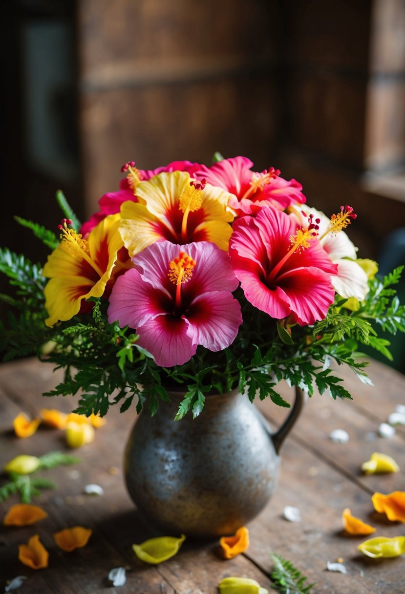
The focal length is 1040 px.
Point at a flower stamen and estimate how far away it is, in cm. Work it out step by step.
Location: (190, 202)
Edges: (181, 241), (198, 181)
Apparent span = sqrt((198 - 181)^2 + (241 - 181)^2) = 62 px
Physical span: about 5.0 cm
Depth = focal length * physical span / apparent span = 1040 * 5.0 / 62 = 83.9 cm
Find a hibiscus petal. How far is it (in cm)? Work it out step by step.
Location: (167, 340)
Edges: (143, 324), (190, 357)
Apparent span = sqrt((190 - 143)^2 + (357 - 324)^2) = 57 px
Physical span: about 4.4 cm
Depth = focal length * physical span / apparent span = 1040 * 4.4 / 57 = 80.3 cm
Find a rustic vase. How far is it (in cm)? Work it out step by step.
Location: (204, 465)
Edges: (130, 494), (299, 412)
Apparent span = sqrt((299 - 130)^2 + (494 - 412)^2) = 188 px
Physical span: about 16.7 cm
Depth = focal length * physical span / apparent span = 1040 * 16.7 / 188 = 92.4 cm
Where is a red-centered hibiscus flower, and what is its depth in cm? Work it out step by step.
Location: (179, 300)
Edges: (110, 303), (236, 299)
Apparent span = sqrt((236 - 110)^2 + (303 - 299)^2) = 126 px
Physical span: about 9.9 cm
Depth = focal length * physical span / apparent span = 1040 * 9.9 / 126 = 81.7 cm
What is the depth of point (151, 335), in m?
0.800
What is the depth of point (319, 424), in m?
1.163
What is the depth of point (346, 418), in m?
1.174
